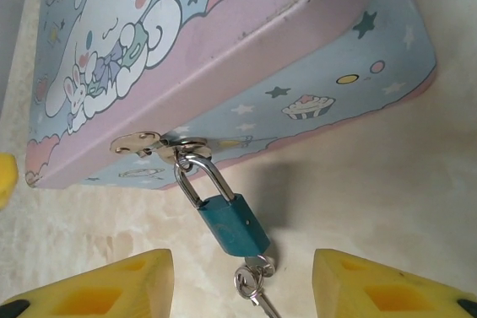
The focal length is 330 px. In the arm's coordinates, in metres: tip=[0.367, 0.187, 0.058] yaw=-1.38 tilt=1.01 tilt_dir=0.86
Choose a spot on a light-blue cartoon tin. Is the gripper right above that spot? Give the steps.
Light-blue cartoon tin: at (250, 44)
Spot straight below the gripper: (330, 256)
Gap right in the picture: about 0.027 m (measured parallel to the ground, though from here the point appears left of the landing spot)
Gap up in the picture: about 0.048 m
Picture right, in the arm's axes = (cos(yaw), sin(yaw)) = (cos(-1.38), sin(-1.38)) = (0.190, -0.982)
Picture up, in the arm's axes = (-sin(yaw), cos(yaw)) = (0.982, 0.190)
Move = gap right * picture right + gap up * picture up = 0.027 * (0.190, -0.982) + 0.048 * (0.982, 0.190) = (0.052, -0.017) m
Target = tip + move = (0.367, 0.187) + (0.052, -0.017) = (0.419, 0.170) m
Length of the move = sqrt(0.052^2 + (-0.017)^2) = 0.055 m
Lined up (within 0.02 m)? 0.055 >= 0.02, so no
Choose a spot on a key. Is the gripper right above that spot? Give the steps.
Key: at (265, 303)
Spot straight below the gripper: (330, 256)
Gap right in the picture: about -0.032 m
Gap up in the picture: about -0.020 m
Picture right, in the arm's axes = (cos(yaw), sin(yaw)) = (cos(-1.38), sin(-1.38)) = (0.190, -0.982)
Picture up, in the arm's axes = (-sin(yaw), cos(yaw)) = (0.982, 0.190)
Move = gap right * picture right + gap up * picture up = -0.032 * (0.190, -0.982) + (-0.020) * (0.982, 0.190) = (-0.026, 0.028) m
Target = tip + move = (0.367, 0.187) + (-0.026, 0.028) = (0.341, 0.215) m
Length of the move = sqrt((-0.026)^2 + 0.028^2) = 0.038 m
Lined up (within 0.02 m)? 0.038 >= 0.02, so no
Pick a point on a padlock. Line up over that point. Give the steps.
Padlock: at (234, 222)
Spot straight below the gripper: (330, 256)
Gap right in the picture: about -0.025 m
Gap up in the picture: about 0.013 m
Picture right, in the arm's axes = (cos(yaw), sin(yaw)) = (cos(-1.38), sin(-1.38)) = (0.190, -0.982)
Picture up, in the arm's axes = (-sin(yaw), cos(yaw)) = (0.982, 0.190)
Move = gap right * picture right + gap up * picture up = -0.025 * (0.190, -0.982) + 0.013 * (0.982, 0.190) = (0.008, 0.027) m
Target = tip + move = (0.367, 0.187) + (0.008, 0.027) = (0.375, 0.214) m
Length of the move = sqrt(0.008^2 + 0.027^2) = 0.028 m
Already lined up (within 0.02 m)? 0.028 >= 0.02, so no
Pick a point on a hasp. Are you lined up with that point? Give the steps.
Hasp: at (146, 143)
Spot straight below the gripper: (330, 256)
Gap right in the picture: about -0.030 m
Gap up in the picture: about 0.038 m
Picture right, in the arm's axes = (cos(yaw), sin(yaw)) = (cos(-1.38), sin(-1.38)) = (0.190, -0.982)
Picture up, in the arm's axes = (-sin(yaw), cos(yaw)) = (0.982, 0.190)
Move = gap right * picture right + gap up * picture up = -0.030 * (0.190, -0.982) + 0.038 * (0.982, 0.190) = (0.032, 0.037) m
Target = tip + move = (0.367, 0.187) + (0.032, 0.037) = (0.399, 0.224) m
Length of the move = sqrt(0.032^2 + 0.037^2) = 0.049 m
Lined up (within 0.02 m)? 0.049 >= 0.02, so no
